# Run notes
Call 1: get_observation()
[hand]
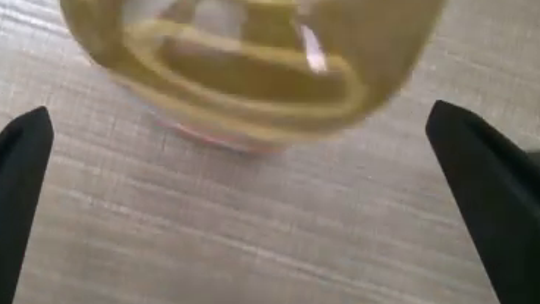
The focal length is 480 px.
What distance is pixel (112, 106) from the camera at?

approx. 197 millimetres

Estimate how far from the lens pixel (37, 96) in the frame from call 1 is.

approx. 192 millimetres

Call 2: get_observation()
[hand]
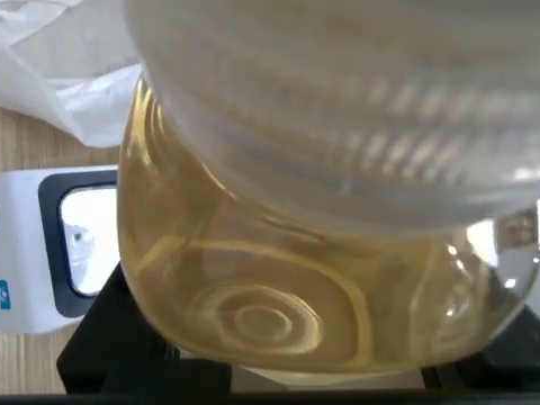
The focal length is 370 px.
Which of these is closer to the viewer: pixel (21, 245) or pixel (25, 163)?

pixel (21, 245)

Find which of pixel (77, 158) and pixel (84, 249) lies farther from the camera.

pixel (77, 158)

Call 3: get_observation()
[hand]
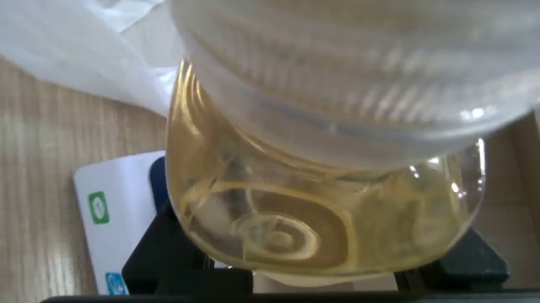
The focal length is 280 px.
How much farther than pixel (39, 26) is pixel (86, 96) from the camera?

approx. 47 millimetres

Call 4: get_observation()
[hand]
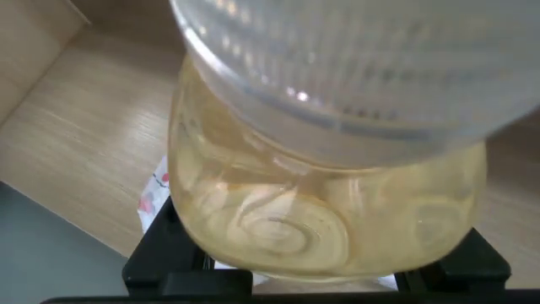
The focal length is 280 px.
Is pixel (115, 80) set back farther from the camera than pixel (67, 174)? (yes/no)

yes

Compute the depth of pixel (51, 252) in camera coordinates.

approx. 1146 millimetres

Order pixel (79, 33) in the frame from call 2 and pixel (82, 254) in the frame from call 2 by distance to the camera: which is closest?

pixel (82, 254) in the frame from call 2

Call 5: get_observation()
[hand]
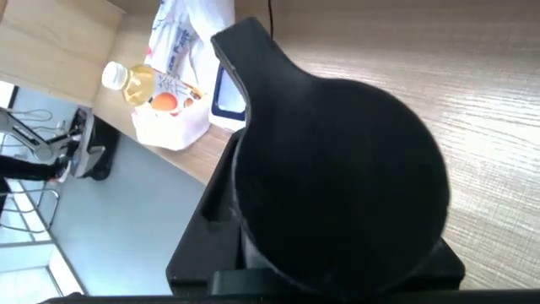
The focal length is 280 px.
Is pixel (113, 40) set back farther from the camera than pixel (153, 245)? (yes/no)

no

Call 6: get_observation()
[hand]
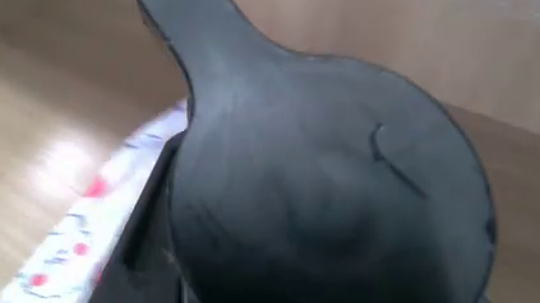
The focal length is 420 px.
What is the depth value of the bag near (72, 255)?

approx. 334 millimetres

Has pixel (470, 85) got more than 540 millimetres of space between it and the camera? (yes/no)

no

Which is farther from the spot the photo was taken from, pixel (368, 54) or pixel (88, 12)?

pixel (88, 12)

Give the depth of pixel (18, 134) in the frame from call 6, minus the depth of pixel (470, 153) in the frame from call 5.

189 millimetres

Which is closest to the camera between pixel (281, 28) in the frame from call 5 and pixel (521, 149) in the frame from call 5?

pixel (521, 149) in the frame from call 5

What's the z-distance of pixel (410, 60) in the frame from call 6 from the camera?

approx. 431 millimetres

